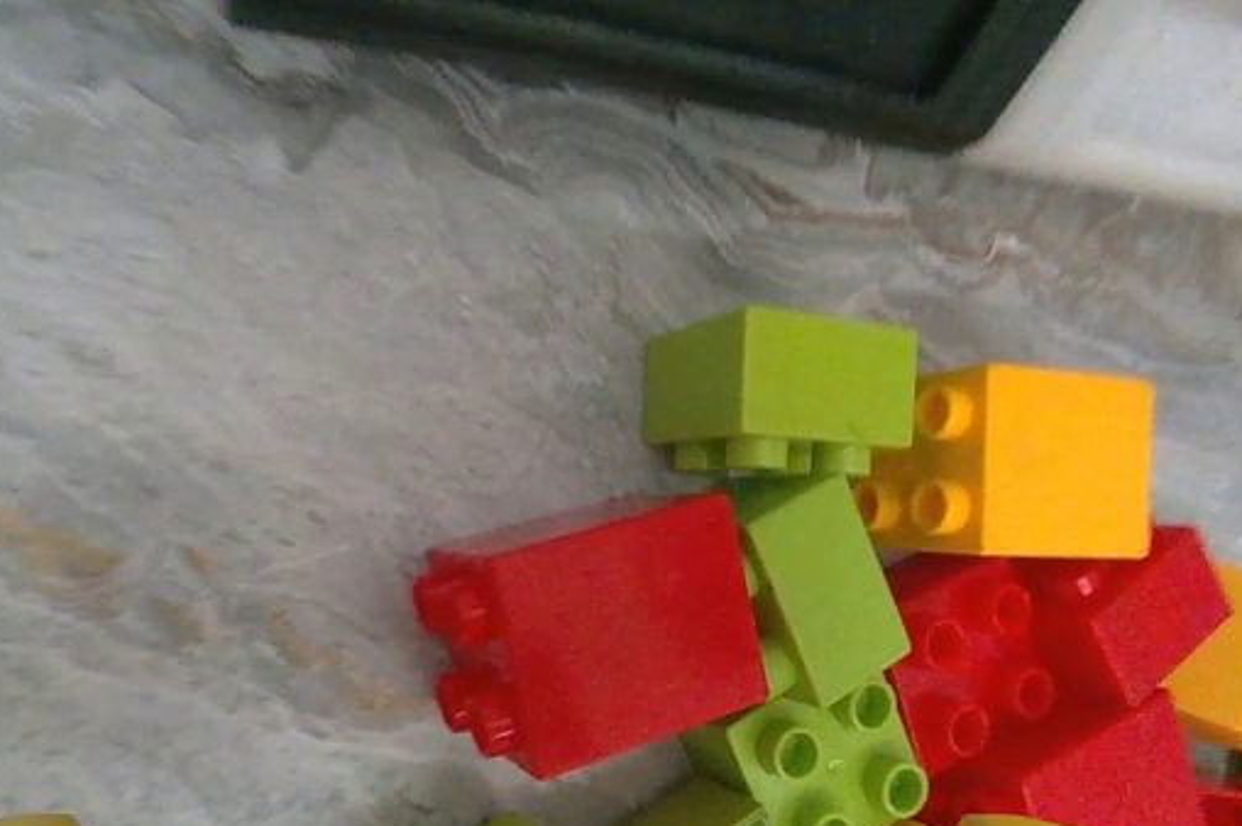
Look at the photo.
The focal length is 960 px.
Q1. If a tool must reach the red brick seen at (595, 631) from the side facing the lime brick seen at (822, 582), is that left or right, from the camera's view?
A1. right

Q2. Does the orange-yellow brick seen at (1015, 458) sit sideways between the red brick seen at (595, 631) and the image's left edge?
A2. no

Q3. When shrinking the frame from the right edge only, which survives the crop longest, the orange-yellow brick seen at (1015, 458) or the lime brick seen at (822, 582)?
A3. the lime brick

